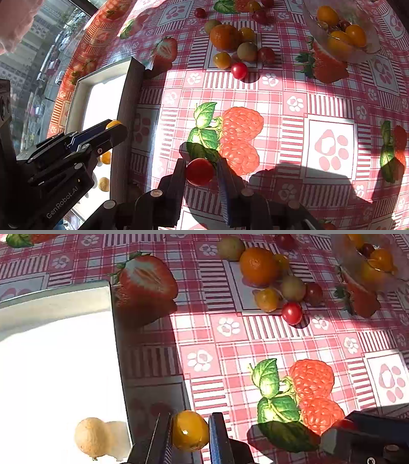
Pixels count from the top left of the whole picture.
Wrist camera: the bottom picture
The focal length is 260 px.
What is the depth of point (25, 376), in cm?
17.9
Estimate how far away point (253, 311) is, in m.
0.231
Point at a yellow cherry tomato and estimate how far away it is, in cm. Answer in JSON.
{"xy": [189, 430], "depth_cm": 11.5}
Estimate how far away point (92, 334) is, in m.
0.201
